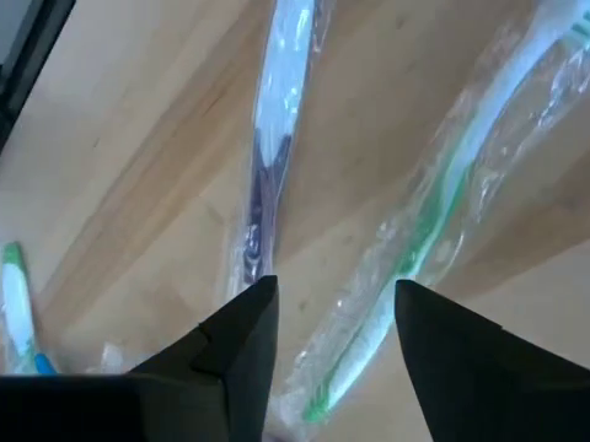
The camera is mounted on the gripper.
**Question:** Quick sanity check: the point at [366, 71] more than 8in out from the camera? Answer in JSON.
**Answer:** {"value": false}

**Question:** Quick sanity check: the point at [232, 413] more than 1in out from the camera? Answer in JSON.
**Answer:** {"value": true}

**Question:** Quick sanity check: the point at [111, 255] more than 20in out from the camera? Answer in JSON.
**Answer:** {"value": false}

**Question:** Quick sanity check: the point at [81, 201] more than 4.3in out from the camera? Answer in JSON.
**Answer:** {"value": true}

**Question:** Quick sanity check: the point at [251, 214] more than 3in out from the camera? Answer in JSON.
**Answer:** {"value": true}

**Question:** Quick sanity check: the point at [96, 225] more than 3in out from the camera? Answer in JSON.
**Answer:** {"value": true}

